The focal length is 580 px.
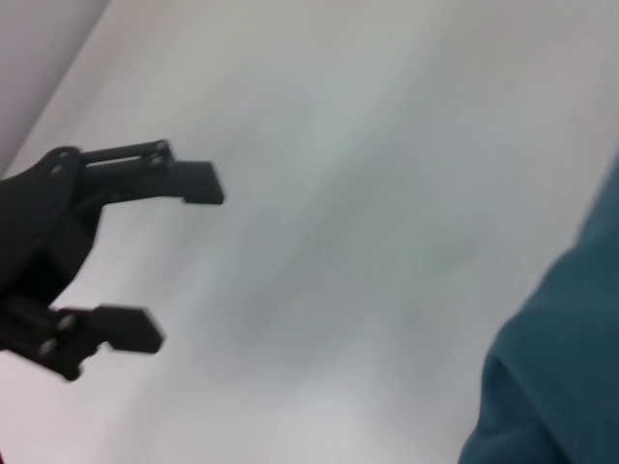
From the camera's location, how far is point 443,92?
32.5cm

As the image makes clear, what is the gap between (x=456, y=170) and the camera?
0.990ft

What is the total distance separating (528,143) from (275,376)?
17.8 centimetres

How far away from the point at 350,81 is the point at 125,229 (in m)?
0.207

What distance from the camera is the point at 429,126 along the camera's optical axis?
1.052 feet

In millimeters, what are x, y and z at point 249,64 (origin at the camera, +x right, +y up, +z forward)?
(-49, 123, 429)

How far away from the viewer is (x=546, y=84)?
11.46 inches

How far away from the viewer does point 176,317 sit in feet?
1.248

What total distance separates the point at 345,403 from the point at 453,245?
0.094m

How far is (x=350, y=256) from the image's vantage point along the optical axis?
1.038 ft

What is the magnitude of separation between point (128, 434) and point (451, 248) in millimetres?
233

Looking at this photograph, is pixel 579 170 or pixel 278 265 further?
pixel 278 265

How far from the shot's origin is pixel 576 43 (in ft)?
0.952

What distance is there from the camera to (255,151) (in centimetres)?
39.1

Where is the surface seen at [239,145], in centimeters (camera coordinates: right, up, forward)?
(-5.3, 6.0, 40.3)

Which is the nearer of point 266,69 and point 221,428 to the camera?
point 221,428

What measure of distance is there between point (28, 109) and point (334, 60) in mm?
385

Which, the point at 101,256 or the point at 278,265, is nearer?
the point at 278,265

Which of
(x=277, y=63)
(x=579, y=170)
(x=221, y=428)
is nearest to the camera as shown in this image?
(x=579, y=170)

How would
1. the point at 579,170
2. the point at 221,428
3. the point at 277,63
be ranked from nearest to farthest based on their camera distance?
the point at 579,170
the point at 221,428
the point at 277,63

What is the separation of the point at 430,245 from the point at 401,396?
7.5cm

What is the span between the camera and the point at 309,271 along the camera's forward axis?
32.9cm

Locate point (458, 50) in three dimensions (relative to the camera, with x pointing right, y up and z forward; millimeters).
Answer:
(80, 102, 330)
